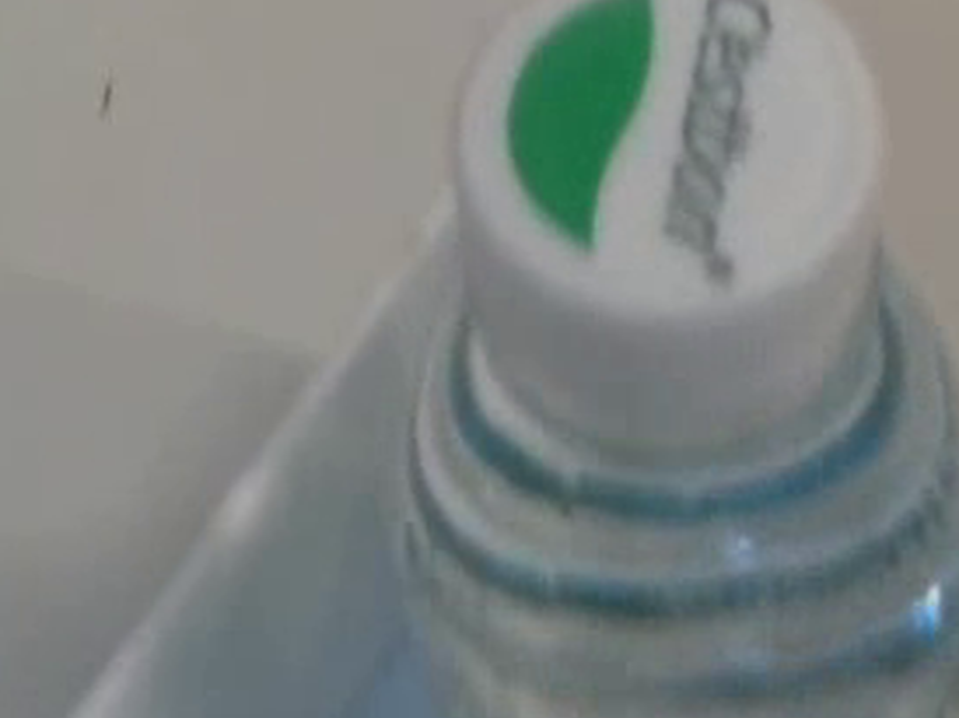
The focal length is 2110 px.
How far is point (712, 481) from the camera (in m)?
0.185
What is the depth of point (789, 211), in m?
0.163
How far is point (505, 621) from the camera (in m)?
0.205
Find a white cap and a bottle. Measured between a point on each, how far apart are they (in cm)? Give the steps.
White cap: at (673, 117), depth: about 16.6 cm
Bottle: at (687, 544), depth: about 19.2 cm
Gap in the image plane: about 3.4 cm
Depth gap = 19.2 - 16.6 = 2.6 cm
Straight-line distance = sqrt(gap in the image plane^2 + depth gap^2) = sqrt(3.4^2 + 2.6^2) = 4.3 cm
